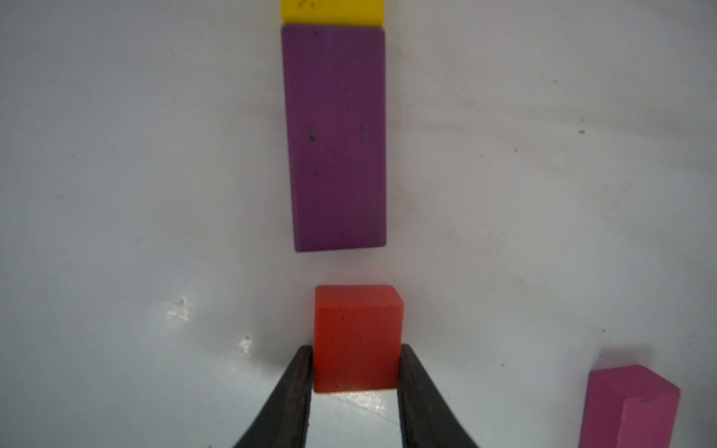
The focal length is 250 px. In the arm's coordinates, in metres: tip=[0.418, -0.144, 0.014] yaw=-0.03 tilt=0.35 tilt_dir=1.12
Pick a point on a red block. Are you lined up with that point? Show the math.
Red block: at (359, 313)
Going straight down, the gripper lands at: (355, 360)
Gap right in the image ≈ 0.000 m
Gap up in the image ≈ 0.024 m
Image right, in the arm's axes = (cos(yaw), sin(yaw)) = (cos(-0.03), sin(-0.03)) = (1.000, -0.030)
Image up, in the arm's axes = (-sin(yaw), cos(yaw)) = (0.030, 1.000)
Move = gap right * image right + gap up * image up = 0.000 * (1.000, -0.030) + 0.024 * (0.030, 1.000) = (0.001, 0.024) m
Goal = tip + move = (0.418, -0.144) + (0.001, 0.024) = (0.419, -0.120) m
Distance to move = sqrt(0.001^2 + 0.024^2) = 0.024 m
Lined up (within 0.02 m)? 0.024 >= 0.02, so no
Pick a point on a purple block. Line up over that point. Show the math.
Purple block: at (334, 58)
Going straight down, the gripper lands at: (355, 360)
Gap right in the image ≈ -0.007 m
Gap up in the image ≈ 0.094 m
Image right, in the arm's axes = (cos(yaw), sin(yaw)) = (cos(-0.03), sin(-0.03)) = (1.000, -0.030)
Image up, in the arm's axes = (-sin(yaw), cos(yaw)) = (0.030, 1.000)
Move = gap right * image right + gap up * image up = -0.007 * (1.000, -0.030) + 0.094 * (0.030, 1.000) = (-0.004, 0.094) m
Goal = tip + move = (0.418, -0.144) + (-0.004, 0.094) = (0.414, -0.050) m
Distance to move = sqrt((-0.004)^2 + 0.094^2) = 0.094 m
Lined up before the move (within 0.02 m)? 0.094 >= 0.02, so no
